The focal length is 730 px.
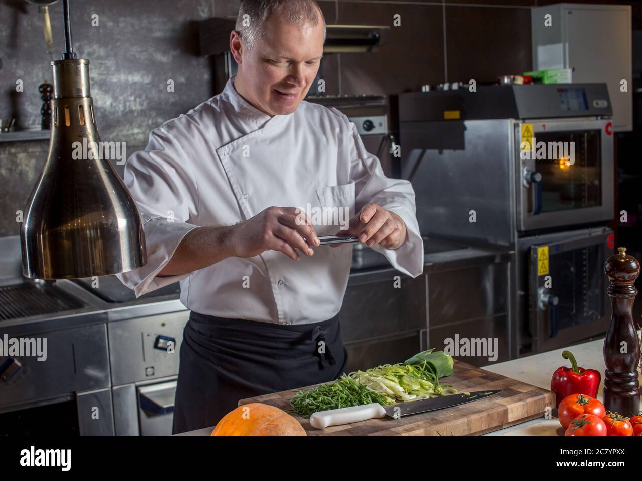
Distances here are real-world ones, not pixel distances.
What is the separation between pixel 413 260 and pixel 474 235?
5.54 ft

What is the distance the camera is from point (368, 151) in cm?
350

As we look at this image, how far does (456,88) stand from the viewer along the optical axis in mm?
3458

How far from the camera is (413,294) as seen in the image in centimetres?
299

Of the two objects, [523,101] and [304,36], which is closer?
[304,36]

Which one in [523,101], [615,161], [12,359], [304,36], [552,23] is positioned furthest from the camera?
[615,161]

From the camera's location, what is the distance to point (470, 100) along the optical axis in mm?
3302

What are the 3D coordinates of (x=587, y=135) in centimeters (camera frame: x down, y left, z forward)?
(-49, -123, 339)

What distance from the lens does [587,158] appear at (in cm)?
342

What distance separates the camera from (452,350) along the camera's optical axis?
3.17 meters

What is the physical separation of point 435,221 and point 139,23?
1.64 meters

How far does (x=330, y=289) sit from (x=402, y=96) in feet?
6.60

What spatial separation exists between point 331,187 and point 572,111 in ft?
6.03

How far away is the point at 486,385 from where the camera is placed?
5.00 ft

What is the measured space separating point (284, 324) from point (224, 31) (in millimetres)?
1532

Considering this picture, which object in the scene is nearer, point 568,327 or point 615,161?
point 568,327

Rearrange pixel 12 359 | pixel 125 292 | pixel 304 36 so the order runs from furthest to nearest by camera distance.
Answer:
pixel 125 292 → pixel 12 359 → pixel 304 36

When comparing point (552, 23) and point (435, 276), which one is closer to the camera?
point (435, 276)

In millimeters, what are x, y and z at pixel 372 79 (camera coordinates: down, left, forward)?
(-795, -254, 3625)

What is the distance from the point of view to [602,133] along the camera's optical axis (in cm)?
341

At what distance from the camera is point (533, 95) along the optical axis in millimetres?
3180

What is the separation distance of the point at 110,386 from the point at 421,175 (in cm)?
190

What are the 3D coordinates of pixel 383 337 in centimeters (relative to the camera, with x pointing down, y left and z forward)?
(39, -25, 292)
